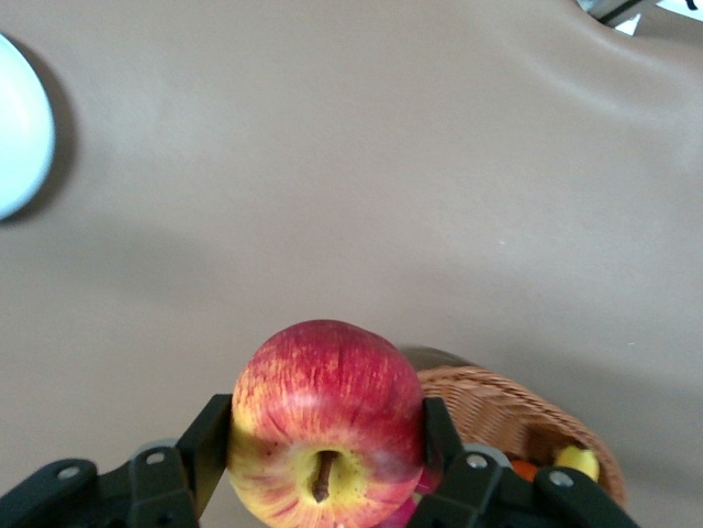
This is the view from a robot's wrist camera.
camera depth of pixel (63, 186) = 44 cm
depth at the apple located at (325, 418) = 12 cm
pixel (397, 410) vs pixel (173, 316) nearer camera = pixel (397, 410)
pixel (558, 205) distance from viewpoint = 48 cm
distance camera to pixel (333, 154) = 46 cm
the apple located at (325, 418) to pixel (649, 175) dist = 52 cm
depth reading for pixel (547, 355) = 51 cm
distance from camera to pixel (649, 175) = 48 cm
